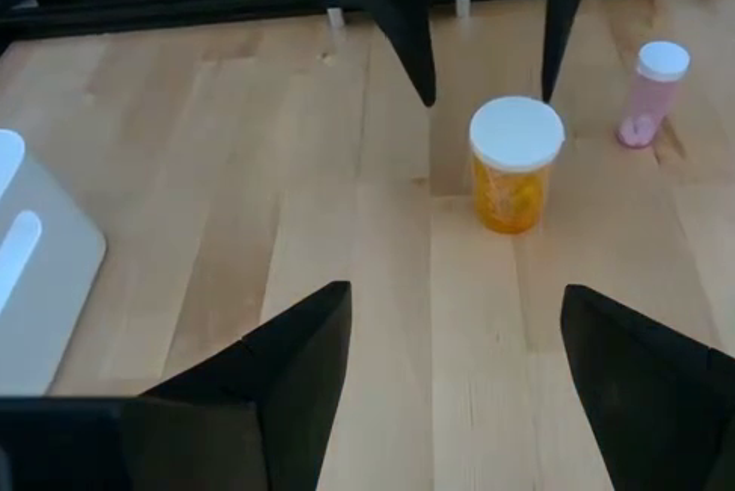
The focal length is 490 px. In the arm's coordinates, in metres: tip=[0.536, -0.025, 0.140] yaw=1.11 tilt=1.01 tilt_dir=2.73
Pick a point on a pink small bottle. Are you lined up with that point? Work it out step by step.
Pink small bottle: pixel (652, 91)
Going straight down, the gripper lands at: (465, 458)
Gap right in the picture ~ 0.117 m
Gap up in the picture ~ 0.174 m
Picture right, in the arm's axes = (cos(yaw), sin(yaw)) = (cos(1.11), sin(1.11)) = (0.445, 0.896)
Picture up, in the arm's axes = (-sin(yaw), cos(yaw)) = (-0.896, 0.445)
Move = gap right * picture right + gap up * picture up = 0.117 * (0.445, 0.896) + 0.174 * (-0.896, 0.445) = (-0.104, 0.182) m
Target = tip + move = (0.536, -0.025) + (-0.104, 0.182) = (0.432, 0.157) m
Distance to move = sqrt((-0.104)**2 + 0.182**2) = 0.210 m
Lined up (within 0.02 m)? 0.210 >= 0.02, so no
